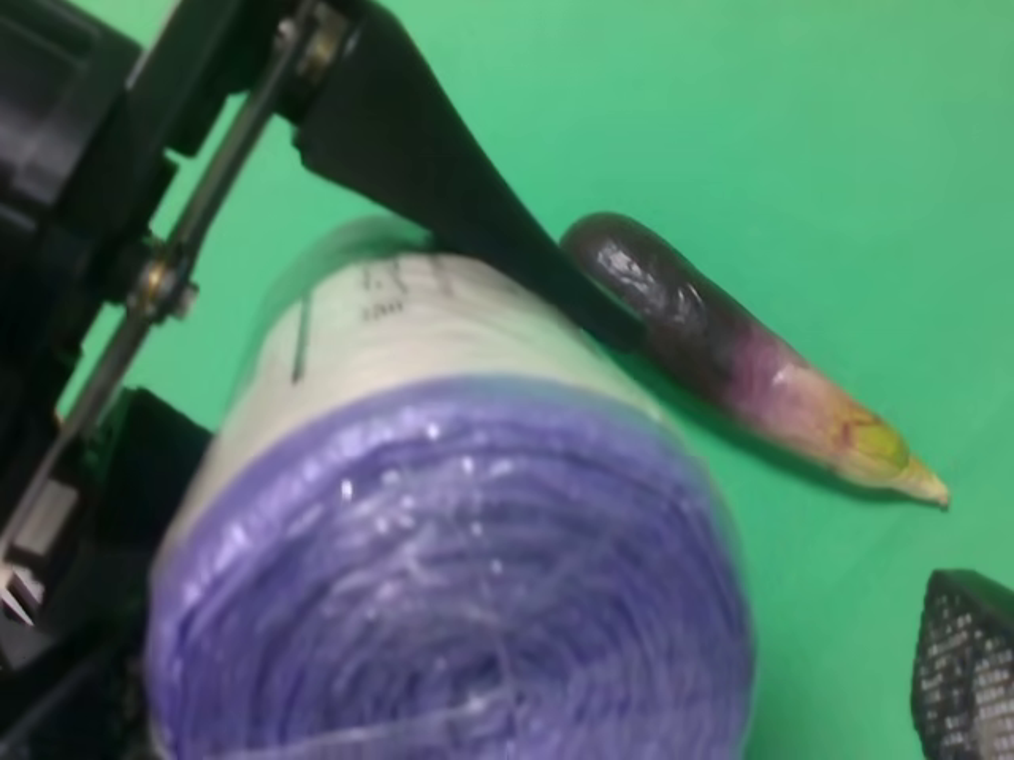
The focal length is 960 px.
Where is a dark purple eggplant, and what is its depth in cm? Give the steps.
Location: (713, 325)
Edges: (571, 228), (894, 493)
Apparent size = sqrt((894 - 571)^2 + (493 - 228)^2) = 418 px
Physical size: about 15.9 cm
Distance = focal length * physical size / apparent size = 960 * 15.9 / 418 = 36.5 cm
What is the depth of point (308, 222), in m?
0.446
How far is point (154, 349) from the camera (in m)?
0.459
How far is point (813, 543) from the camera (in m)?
0.373
